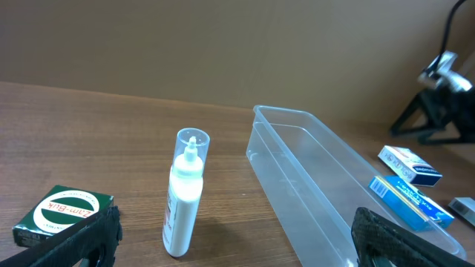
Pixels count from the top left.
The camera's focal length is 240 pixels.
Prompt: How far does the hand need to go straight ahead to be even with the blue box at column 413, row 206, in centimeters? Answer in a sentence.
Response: The remaining forward travel before the fingers are even with the blue box at column 413, row 206 is 15.3 cm.

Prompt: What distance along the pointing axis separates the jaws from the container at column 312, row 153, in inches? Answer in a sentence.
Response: Along the tool axis, the container at column 312, row 153 sits beyond the tool tip by 13.2 in.

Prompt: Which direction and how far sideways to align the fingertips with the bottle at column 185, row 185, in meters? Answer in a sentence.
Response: Lining my fingers up with the bottle at column 185, row 185 takes a sideways move of 0.046 m to the left.

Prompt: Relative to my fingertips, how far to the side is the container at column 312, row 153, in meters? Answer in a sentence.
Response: For the fingers to line up with the container at column 312, row 153, the hand should shift 0.145 m to the right.

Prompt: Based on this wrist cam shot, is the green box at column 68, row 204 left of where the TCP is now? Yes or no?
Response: Yes

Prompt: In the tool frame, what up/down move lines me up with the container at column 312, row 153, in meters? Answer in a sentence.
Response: The up/down move of the end effector in its own frame that lines it up with the container at column 312, row 153 is 0.168 m down.

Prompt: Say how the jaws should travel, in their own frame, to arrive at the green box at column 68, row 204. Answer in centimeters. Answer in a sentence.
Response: In the gripper's own frame, the offset from the fingertips to the green box at column 68, row 204 is 18.0 cm to the left, 10.6 cm down and 12.4 cm forward.

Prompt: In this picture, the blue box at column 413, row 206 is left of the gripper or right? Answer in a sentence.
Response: Compared with the jaws, the blue box at column 413, row 206 is off to the right.

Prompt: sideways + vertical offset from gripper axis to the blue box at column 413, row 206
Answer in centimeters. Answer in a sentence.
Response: The sideways and vertical offset from the gripper's axis to the blue box at column 413, row 206 is 21.5 cm to the right and 13.6 cm down.

